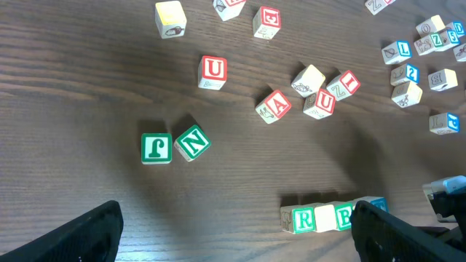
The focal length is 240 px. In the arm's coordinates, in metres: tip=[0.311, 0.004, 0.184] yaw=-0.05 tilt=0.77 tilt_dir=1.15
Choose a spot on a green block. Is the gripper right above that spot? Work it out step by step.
Green block: pixel (156, 142)
Spot straight below the gripper: (178, 198)
Gap right in the image ≈ -0.030 m
Gap up in the image ≈ 0.059 m
Image right, in the arm's axes = (cos(yaw), sin(yaw)) = (cos(-0.05), sin(-0.05)) = (0.999, -0.050)
Image up, in the arm's axes = (-sin(yaw), cos(yaw)) = (0.050, 0.999)
Move = gap right * image right + gap up * image up = -0.030 * (0.999, -0.050) + 0.059 * (0.050, 0.999) = (-0.027, 0.060) m
Target = tip + move = (0.311, 0.004) + (-0.027, 0.060) = (0.284, 0.064) m
Length of the move = sqrt((-0.027)^2 + 0.060^2) = 0.066 m
Lined up (within 0.02 m)? 0.066 >= 0.02, so no
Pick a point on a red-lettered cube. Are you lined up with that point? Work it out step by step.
Red-lettered cube: pixel (212, 71)
Spot straight below the gripper: (178, 198)
Gap right in the image ≈ 0.028 m
Gap up in the image ≈ 0.149 m
Image right, in the arm's axes = (cos(yaw), sin(yaw)) = (cos(-0.05), sin(-0.05)) = (0.999, -0.050)
Image up, in the arm's axes = (-sin(yaw), cos(yaw)) = (0.050, 0.999)
Move = gap right * image right + gap up * image up = 0.028 * (0.999, -0.050) + 0.149 * (0.050, 0.999) = (0.035, 0.147) m
Target = tip + move = (0.311, 0.004) + (0.035, 0.147) = (0.346, 0.151) m
Length of the move = sqrt(0.035^2 + 0.147^2) = 0.151 m
Lined up (within 0.02 m)? 0.151 >= 0.02, so no
